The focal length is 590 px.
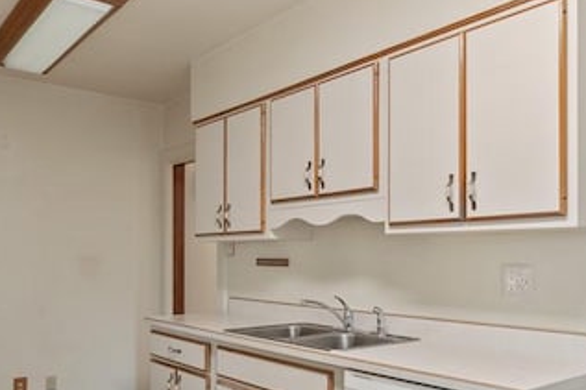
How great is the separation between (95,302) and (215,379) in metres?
2.01

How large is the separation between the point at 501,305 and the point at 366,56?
3.91ft

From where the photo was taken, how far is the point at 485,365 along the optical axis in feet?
6.45

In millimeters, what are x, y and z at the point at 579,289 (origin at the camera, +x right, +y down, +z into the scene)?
(1050, 351, 2155)

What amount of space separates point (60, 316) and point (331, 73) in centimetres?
288

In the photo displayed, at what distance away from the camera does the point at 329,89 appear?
2.80 metres

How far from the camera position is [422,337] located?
262 centimetres

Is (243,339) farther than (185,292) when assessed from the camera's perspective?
No

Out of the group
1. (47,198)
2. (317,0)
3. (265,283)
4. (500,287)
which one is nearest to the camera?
(500,287)

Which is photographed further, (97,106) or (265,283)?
(97,106)

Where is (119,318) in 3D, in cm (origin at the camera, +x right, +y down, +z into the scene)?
(-139, 100, 464)

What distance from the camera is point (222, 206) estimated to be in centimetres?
347

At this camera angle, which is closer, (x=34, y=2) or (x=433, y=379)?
(x=433, y=379)

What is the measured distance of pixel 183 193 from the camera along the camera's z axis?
4.94 meters

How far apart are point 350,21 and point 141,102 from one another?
2.63m

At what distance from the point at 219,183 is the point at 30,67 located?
1.38 meters

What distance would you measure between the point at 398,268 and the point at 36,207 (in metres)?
2.84

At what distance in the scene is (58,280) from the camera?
14.4 feet

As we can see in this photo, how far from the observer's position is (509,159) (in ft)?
6.78

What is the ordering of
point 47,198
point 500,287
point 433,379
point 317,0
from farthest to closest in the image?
1. point 47,198
2. point 317,0
3. point 500,287
4. point 433,379

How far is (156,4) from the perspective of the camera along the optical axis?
311 cm

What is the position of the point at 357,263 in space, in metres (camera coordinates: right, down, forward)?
(0.33, 0.36, 3.05)

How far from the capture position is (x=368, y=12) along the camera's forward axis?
267cm
